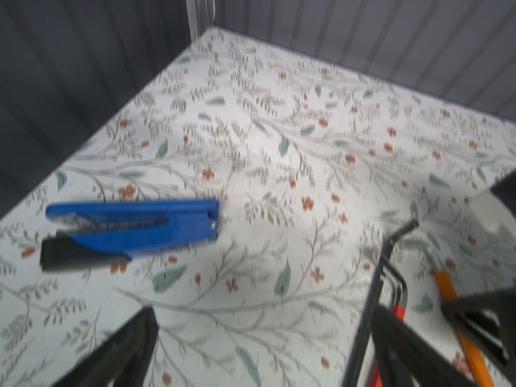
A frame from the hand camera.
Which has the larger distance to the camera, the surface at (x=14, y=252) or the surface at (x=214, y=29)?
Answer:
The surface at (x=214, y=29).
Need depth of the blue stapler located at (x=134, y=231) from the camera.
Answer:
About 199 mm.
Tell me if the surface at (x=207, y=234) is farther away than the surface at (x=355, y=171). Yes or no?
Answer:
No.
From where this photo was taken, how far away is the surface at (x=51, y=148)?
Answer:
About 296 mm.
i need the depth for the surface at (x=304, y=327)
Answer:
About 198 mm.
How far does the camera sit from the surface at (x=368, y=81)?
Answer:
About 429 mm.
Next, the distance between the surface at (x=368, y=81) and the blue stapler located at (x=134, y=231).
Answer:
About 472 mm.
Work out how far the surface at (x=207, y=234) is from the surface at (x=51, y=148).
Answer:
About 261 mm.
